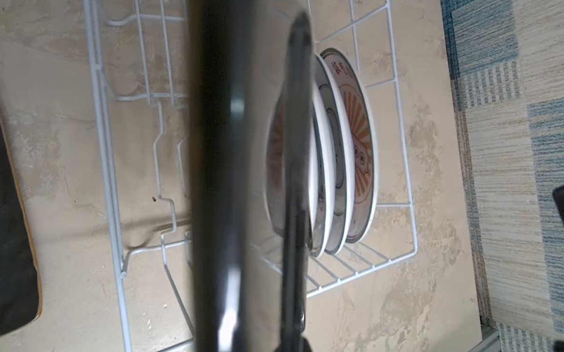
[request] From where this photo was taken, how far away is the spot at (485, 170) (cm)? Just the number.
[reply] 68.5
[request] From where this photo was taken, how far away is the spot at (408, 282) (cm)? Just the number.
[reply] 56.4
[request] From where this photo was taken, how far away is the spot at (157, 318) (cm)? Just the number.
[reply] 34.4
